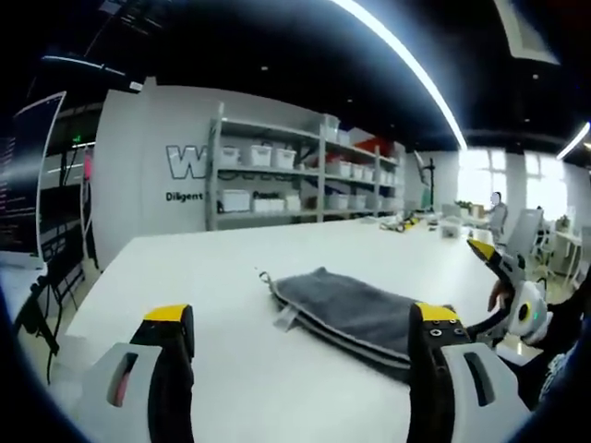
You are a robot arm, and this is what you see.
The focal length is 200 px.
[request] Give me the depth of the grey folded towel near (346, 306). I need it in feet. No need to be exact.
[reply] I'd estimate 1 ft.
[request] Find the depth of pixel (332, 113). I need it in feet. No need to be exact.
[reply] Its depth is about 11 ft.
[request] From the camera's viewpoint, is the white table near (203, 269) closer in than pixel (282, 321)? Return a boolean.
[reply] False
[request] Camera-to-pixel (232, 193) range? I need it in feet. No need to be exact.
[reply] The depth is 7 ft.
